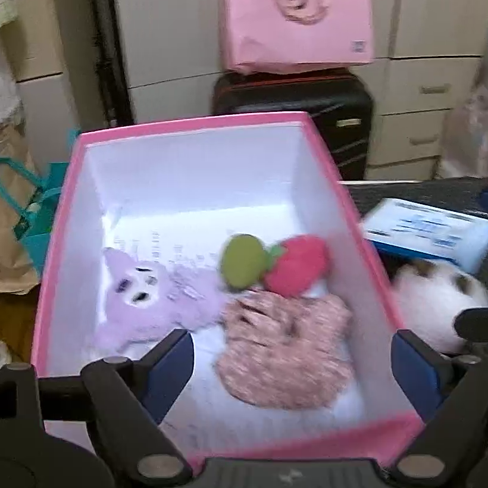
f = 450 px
**Question:** which way does the round white plush near (429, 300) need to move to get to the purple plush near (151, 300)? left or right?
**Answer:** Left

**Question:** Is the green ball too wide to fit between gripper fingers opened all the way to 8.8 centimetres? Return a boolean.
**Answer:** False

**Question:** Is the round white plush near (429, 300) found to the left or right of the green ball in this wrist-cam image?
**Answer:** Right

**Question:** To reach the pink box near (161, 190), does the round white plush near (429, 300) need to go left or right, judging by the image?
**Answer:** Left

